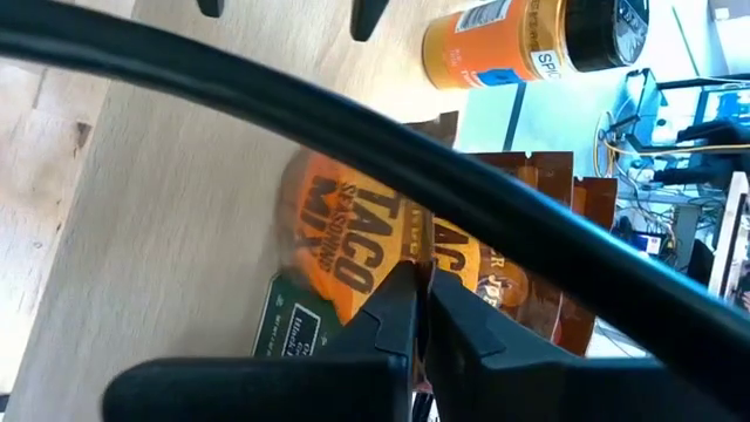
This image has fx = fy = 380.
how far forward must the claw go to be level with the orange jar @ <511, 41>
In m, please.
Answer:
0.118 m
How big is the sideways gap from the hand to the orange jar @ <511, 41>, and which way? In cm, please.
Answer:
right 5.6 cm
